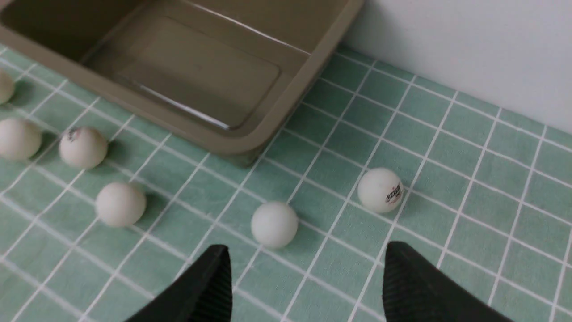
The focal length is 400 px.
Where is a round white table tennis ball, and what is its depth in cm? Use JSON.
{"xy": [275, 219], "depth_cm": 33.2}
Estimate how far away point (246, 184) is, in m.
0.39
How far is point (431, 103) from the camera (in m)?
0.44
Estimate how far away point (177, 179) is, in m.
0.39
